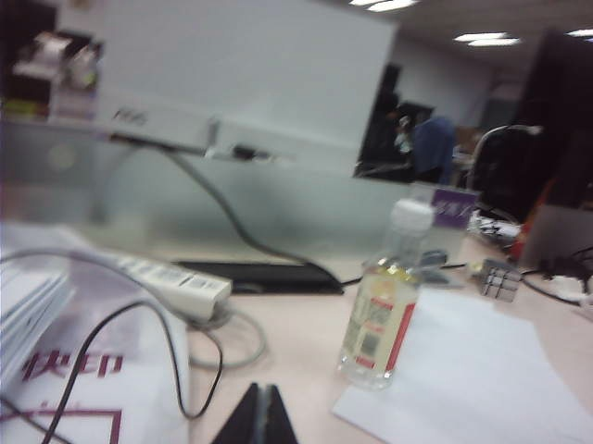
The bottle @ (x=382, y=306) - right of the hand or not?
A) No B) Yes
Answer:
B) Yes
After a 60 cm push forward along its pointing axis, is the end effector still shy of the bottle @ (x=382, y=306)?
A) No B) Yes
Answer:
A) No
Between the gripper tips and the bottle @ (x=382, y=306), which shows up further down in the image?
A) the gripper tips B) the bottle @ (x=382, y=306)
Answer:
A) the gripper tips
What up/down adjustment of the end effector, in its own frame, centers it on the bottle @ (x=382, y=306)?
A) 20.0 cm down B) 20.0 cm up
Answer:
A) 20.0 cm down
